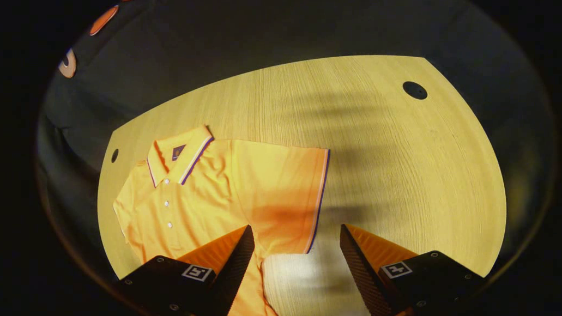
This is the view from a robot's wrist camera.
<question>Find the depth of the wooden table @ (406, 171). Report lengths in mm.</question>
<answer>From the viewpoint of this photo, the wooden table @ (406, 171) is 190 mm away.</answer>
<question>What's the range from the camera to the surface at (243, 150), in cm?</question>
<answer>The surface at (243, 150) is at a depth of 26.0 cm.</answer>
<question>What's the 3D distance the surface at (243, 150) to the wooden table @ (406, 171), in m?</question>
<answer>The actual distance between the surface at (243, 150) and the wooden table @ (406, 171) is close to 0.235 m.</answer>
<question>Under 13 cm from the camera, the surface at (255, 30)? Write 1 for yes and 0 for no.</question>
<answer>0</answer>
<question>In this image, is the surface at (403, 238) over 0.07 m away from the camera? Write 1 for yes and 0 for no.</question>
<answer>1</answer>
